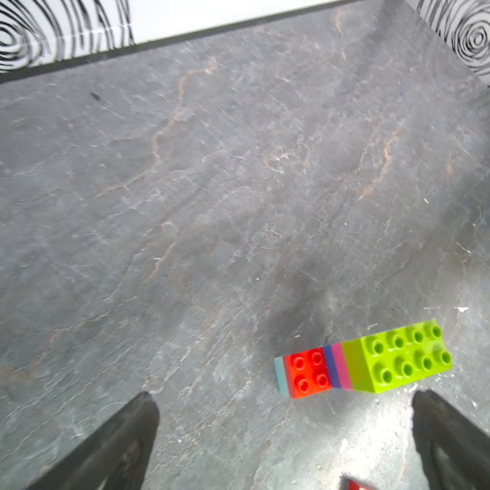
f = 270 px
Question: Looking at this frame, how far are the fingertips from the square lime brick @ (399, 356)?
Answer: About 11.4 cm straight-line.

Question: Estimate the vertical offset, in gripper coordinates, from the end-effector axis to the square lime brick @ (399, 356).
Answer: It's 5.2 cm down in the gripper's frame.

